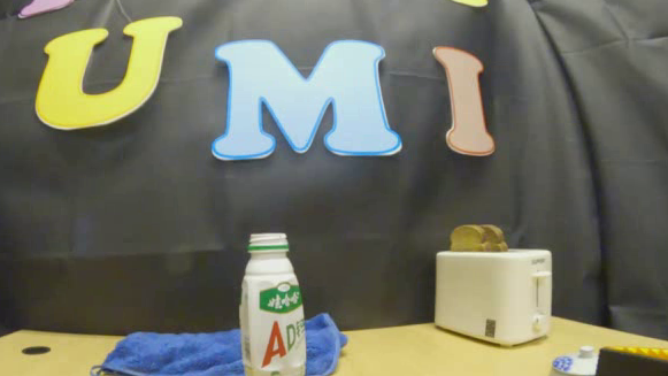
| pixel (70,115) depth estimate | 631 millimeters |
| distance between pixel (590,291) and pixel (339,35) | 1062 millimeters |
| camera depth of pixel (501,368) | 446 millimeters |
| range to pixel (237,16) | 774 millimeters |
| estimated depth of pixel (590,291) | 889 millimeters |
| pixel (339,35) vs pixel (599,335) depth delta | 297 millimeters |
| lens-to-pixel (146,274) distance | 632 millimeters |
